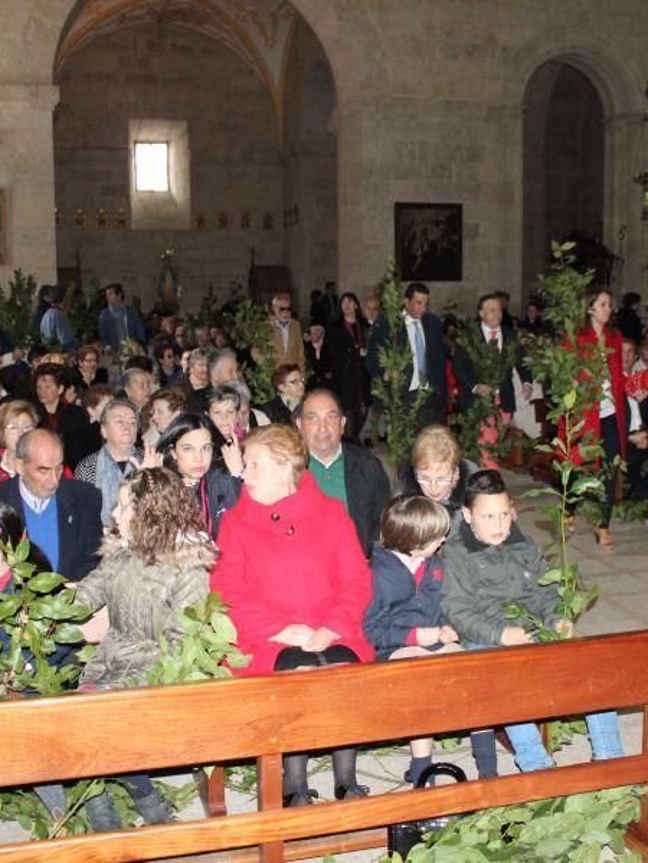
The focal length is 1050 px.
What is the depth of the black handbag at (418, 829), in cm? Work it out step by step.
Endpoints: (451, 762), (400, 856)
True size: about 31.7 cm
Size in pixels = sqrt((451 - 400)^2 + (856 - 762)^2) = 107 px
Depth = focal length * true size / size in pixels = 1050 * 31.7 / 107 = 311.1 cm
